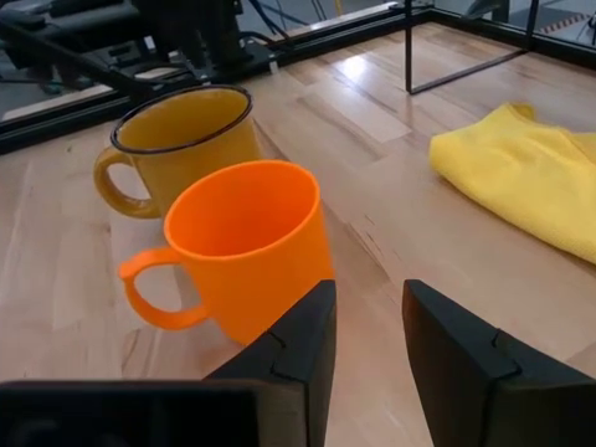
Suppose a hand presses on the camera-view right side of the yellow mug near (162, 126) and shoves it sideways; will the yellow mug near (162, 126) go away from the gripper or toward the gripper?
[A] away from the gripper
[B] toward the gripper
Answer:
A
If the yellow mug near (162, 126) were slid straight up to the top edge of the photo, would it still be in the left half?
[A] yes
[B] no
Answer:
A
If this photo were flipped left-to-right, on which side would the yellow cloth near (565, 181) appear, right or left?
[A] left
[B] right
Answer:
A
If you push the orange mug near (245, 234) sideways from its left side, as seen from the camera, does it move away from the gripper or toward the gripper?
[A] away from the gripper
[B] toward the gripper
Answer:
B
